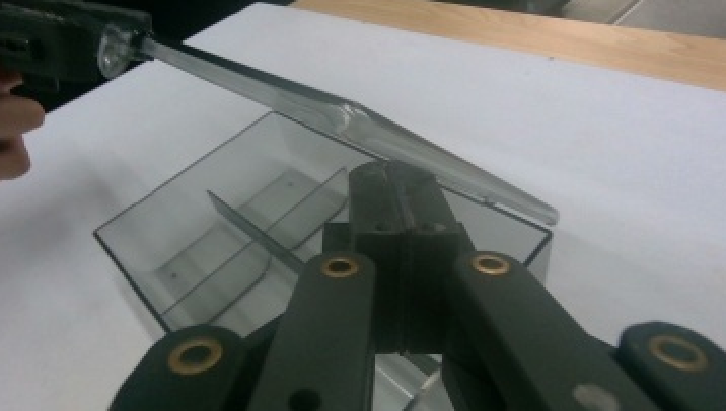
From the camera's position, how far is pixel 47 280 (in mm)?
272

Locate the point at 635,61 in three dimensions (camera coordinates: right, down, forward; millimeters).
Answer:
(209, -111, 339)

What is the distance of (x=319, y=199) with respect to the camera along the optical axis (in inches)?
10.05

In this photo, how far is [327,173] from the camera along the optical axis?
274 mm

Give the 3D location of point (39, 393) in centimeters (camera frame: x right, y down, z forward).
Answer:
(-16.0, 9.3, 21.5)

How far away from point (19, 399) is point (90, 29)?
183 millimetres

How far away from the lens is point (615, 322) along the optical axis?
18.0cm

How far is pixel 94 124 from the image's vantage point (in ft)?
1.356

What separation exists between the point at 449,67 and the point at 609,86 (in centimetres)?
11.5

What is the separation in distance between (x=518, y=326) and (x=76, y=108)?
1.697ft

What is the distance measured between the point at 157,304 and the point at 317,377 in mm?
219

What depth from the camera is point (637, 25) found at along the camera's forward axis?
1578 mm

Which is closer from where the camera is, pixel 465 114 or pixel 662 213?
pixel 662 213

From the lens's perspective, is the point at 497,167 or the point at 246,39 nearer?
the point at 497,167

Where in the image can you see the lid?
[333,116]

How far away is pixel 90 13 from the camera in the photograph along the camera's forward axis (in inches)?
8.11

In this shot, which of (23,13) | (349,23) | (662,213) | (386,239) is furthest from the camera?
(349,23)

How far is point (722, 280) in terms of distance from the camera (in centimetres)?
18.3
